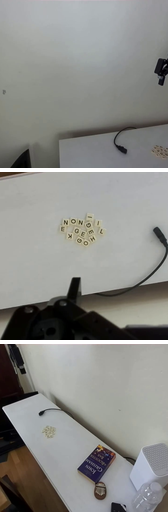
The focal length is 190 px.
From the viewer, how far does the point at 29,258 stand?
1.836 ft

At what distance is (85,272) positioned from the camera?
567mm

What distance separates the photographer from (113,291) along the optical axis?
630mm

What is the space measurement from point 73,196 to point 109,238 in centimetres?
14.5

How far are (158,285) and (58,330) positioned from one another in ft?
1.971

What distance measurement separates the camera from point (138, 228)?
51.6cm

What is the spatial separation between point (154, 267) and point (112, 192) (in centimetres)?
24.6

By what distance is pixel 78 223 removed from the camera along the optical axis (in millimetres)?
518

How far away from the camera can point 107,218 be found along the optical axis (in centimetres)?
51.1

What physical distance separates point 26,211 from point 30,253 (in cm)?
11.7

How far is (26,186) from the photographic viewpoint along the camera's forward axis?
49.5cm

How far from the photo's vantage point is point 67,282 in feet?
1.906

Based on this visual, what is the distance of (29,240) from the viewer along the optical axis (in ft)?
1.776

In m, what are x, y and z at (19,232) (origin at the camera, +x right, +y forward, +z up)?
(-0.174, 0.535, 0.063)

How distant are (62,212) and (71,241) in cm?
8.2

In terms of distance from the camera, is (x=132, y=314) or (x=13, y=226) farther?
(x=132, y=314)

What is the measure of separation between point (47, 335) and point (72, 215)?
42.7 centimetres

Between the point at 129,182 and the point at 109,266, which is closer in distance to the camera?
the point at 129,182

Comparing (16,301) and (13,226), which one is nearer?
(13,226)

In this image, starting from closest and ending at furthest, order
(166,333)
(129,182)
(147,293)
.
(166,333) → (129,182) → (147,293)

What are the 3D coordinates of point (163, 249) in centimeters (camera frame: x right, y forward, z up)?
(22.8, 53.3, 1.8)

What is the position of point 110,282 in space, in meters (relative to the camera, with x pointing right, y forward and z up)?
(0.081, 0.575, -0.080)

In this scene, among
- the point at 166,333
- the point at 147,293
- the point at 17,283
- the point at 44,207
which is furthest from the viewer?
the point at 147,293
